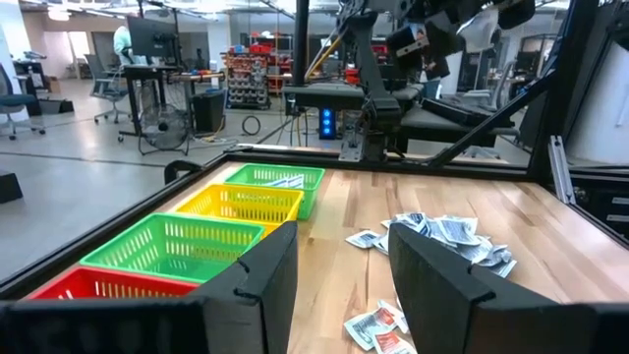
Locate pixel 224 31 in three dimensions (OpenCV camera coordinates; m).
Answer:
(-1.330, -2.112, 4.531)

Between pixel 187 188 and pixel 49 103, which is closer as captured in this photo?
pixel 187 188

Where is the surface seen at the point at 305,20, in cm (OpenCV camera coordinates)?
(-4.1, -52.3, 104.1)

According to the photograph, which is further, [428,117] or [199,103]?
[199,103]

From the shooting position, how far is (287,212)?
0.499 m

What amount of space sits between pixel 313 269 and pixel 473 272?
34.1 cm

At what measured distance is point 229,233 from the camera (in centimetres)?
38.6

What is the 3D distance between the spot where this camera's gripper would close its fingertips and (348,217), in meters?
0.427

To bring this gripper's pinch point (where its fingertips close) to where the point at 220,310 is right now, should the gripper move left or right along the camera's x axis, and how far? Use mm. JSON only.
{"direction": "left", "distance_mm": 22}

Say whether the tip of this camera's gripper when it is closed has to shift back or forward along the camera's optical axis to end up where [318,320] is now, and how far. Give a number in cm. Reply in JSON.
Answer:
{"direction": "forward", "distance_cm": 20.7}

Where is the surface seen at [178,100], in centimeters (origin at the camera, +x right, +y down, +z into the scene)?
(-184.5, -104.5, 420.4)

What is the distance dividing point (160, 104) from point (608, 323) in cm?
410.1

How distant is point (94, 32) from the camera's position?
15.325 ft

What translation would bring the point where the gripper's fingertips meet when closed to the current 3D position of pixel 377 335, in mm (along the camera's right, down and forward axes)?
(46, 127, 187)

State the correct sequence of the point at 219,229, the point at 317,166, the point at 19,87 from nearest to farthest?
the point at 219,229 → the point at 317,166 → the point at 19,87

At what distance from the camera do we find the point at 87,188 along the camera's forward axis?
2.596 metres

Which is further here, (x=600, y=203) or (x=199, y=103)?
(x=199, y=103)

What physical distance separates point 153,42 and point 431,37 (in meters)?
3.834

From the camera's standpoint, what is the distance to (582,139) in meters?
3.857

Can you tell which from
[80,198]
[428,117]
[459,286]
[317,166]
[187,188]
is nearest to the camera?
[459,286]

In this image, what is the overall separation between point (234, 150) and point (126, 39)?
11.892 feet

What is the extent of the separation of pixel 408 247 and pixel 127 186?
3.028 meters

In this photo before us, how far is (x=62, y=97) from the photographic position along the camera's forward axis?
493.5 centimetres

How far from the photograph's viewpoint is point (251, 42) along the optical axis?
443.2 cm

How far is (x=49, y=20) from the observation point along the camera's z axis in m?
4.582

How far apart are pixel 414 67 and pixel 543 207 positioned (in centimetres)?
37.1

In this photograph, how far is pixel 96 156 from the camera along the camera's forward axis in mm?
3394
